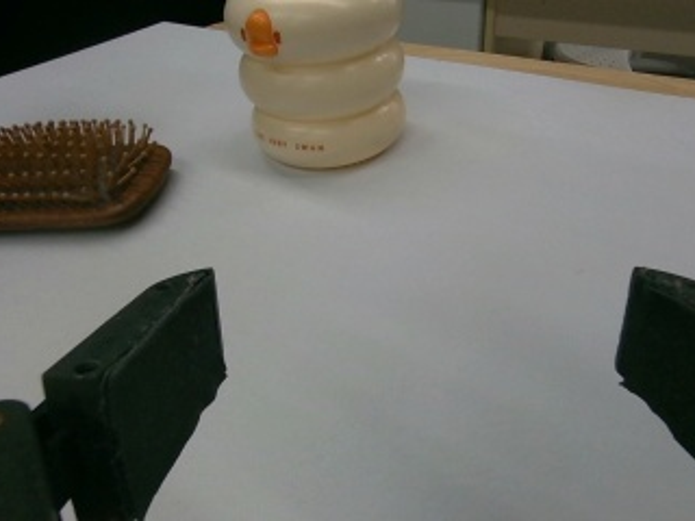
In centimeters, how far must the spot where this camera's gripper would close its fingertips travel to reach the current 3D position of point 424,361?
7.9

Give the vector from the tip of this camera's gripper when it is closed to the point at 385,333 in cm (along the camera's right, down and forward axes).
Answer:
(0.0, 2.4, 8.3)

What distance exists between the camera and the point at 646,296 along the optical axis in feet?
0.28

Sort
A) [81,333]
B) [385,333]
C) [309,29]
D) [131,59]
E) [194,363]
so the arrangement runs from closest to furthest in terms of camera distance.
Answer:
1. [194,363]
2. [385,333]
3. [81,333]
4. [309,29]
5. [131,59]

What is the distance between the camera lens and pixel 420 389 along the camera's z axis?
0.566 feet

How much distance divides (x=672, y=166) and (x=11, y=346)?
35.1 cm

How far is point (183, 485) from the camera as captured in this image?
0.16 meters

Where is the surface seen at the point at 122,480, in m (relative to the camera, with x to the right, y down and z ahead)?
(-0.030, 0.030, 0.066)

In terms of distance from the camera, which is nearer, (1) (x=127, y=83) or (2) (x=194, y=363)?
(2) (x=194, y=363)

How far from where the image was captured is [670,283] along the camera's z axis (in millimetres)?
83

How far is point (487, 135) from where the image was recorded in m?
0.31

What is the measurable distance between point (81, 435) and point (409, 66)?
1.387 ft

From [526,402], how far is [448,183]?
0.482ft

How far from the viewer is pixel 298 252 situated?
0.792ft

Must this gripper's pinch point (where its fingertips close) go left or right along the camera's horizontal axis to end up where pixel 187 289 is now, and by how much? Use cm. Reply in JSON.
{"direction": "left", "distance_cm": 4.5}

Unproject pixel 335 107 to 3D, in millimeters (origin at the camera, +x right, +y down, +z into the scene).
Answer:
(-6, -87, 269)

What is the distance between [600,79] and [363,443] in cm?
40.6

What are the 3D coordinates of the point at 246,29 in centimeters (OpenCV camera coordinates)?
(-5.2, -11.9, 24.7)

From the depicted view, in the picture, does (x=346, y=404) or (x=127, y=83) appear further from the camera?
(x=127, y=83)

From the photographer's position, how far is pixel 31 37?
126.8 cm

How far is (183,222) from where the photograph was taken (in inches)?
10.75

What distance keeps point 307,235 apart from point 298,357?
0.08m

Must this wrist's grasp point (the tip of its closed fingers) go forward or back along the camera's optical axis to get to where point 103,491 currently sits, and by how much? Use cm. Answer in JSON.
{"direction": "back", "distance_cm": 4.6}

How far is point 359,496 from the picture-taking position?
0.15 metres

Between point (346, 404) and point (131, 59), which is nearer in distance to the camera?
point (346, 404)

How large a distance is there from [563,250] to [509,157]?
0.304 ft

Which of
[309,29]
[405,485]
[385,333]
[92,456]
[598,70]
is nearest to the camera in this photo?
[92,456]
